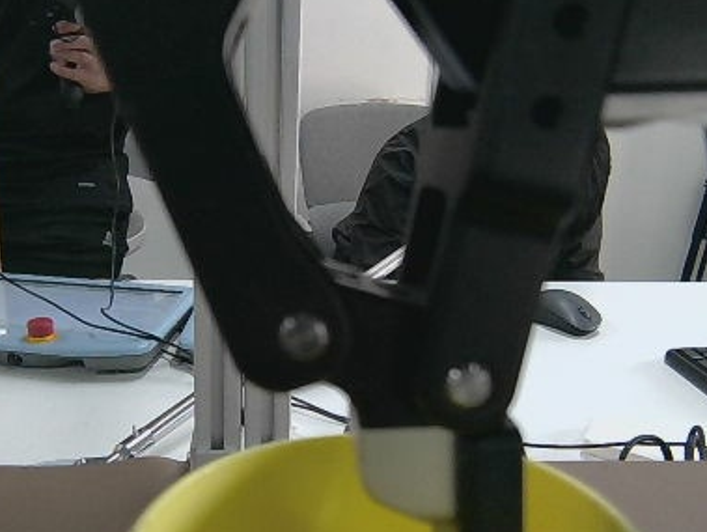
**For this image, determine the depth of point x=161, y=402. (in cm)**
90.3 cm

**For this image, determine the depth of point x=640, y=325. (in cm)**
118.1 cm

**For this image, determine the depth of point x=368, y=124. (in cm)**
224.0 cm

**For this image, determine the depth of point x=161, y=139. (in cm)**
10.0 cm

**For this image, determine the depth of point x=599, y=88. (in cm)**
9.9 cm

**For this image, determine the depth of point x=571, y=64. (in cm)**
9.8 cm

